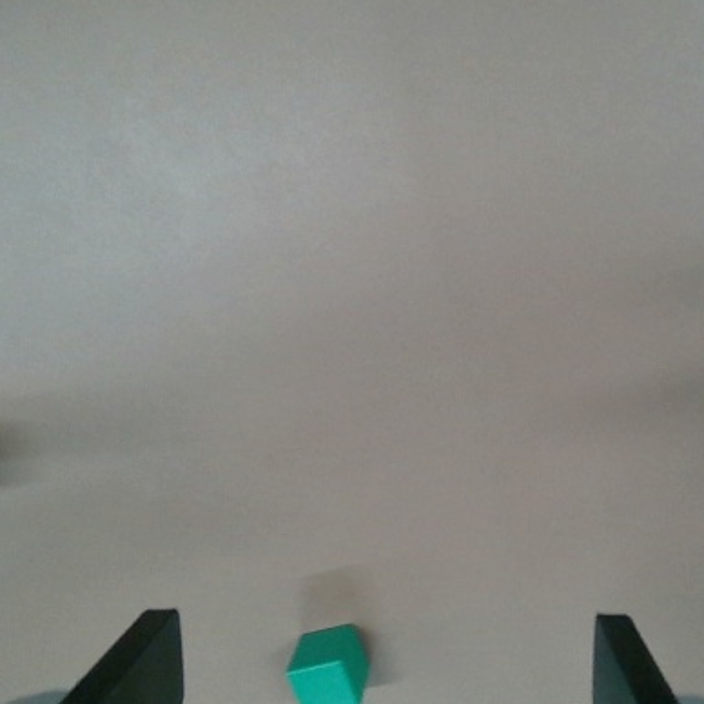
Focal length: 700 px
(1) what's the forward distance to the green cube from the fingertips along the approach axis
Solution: 14.8 inches
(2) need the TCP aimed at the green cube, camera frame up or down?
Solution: down
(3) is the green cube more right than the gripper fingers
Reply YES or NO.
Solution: NO
